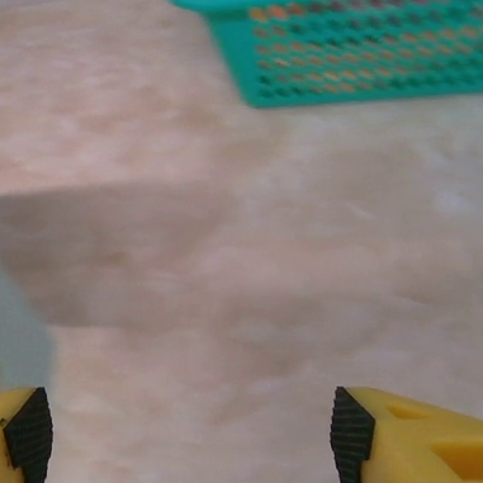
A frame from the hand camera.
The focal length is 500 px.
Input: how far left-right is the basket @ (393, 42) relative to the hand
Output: Estimate: 0.120 m to the right.
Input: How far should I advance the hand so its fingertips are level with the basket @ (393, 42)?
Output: About 0.238 m along the axis.
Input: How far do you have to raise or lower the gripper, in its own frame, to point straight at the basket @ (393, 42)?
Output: Go 0.042 m up.
